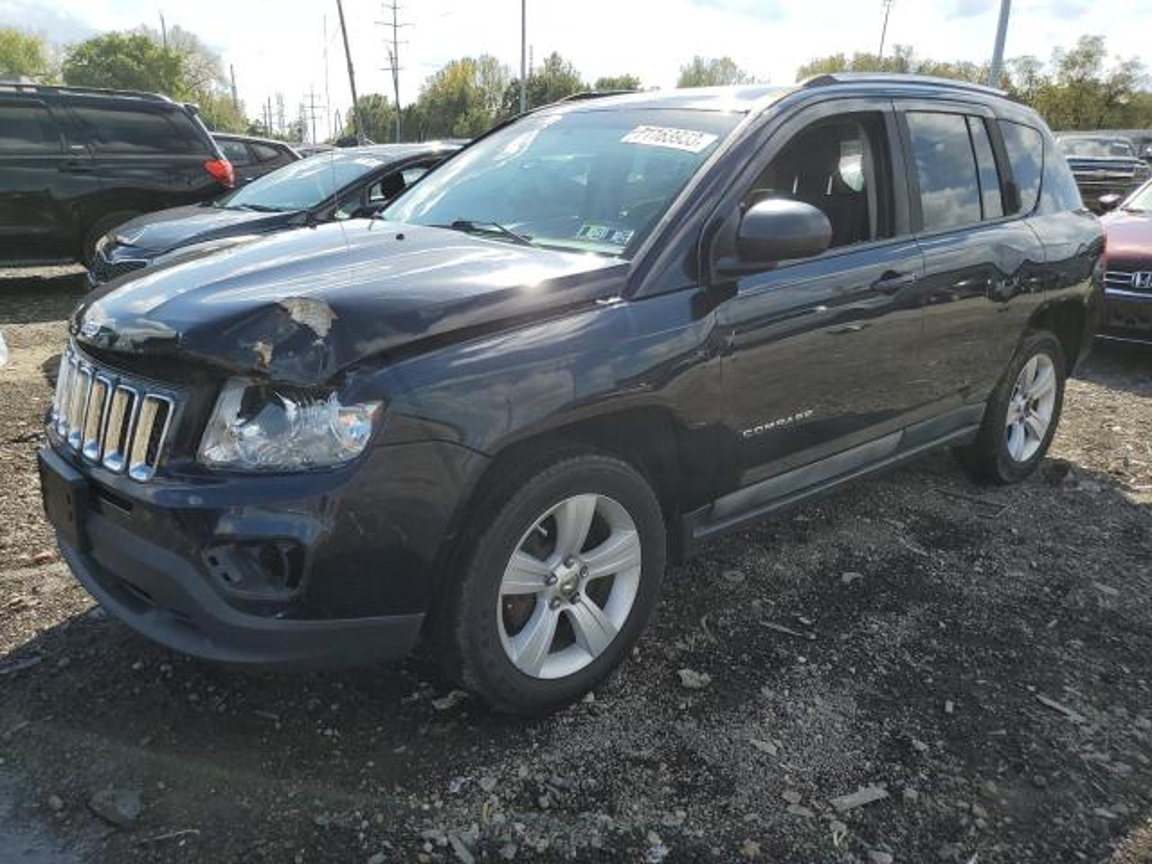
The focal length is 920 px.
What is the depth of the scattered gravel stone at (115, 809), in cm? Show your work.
Endpoints: (87, 805), (144, 805)
True size: about 14.1 cm
Size in the image = 144 - 87 = 57 px
Depth = focal length * true size / size in the image = 920 * 14.1 / 57 = 227.6 cm
